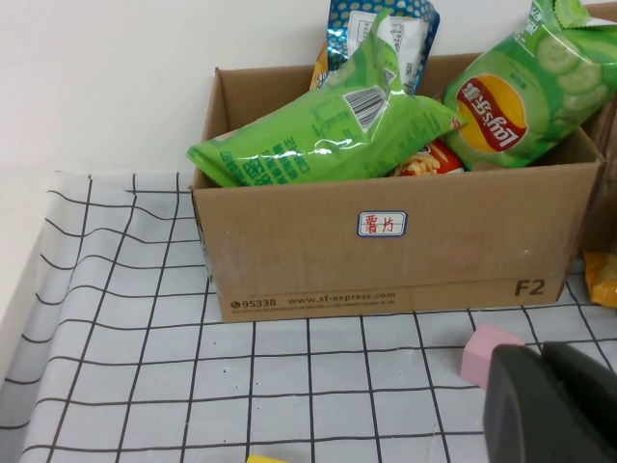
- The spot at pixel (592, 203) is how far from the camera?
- That's 453 mm.
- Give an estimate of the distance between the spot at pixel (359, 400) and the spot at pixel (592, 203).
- Just about 238 mm.
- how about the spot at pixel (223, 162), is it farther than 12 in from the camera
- yes
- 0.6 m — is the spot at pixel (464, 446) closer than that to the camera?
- yes
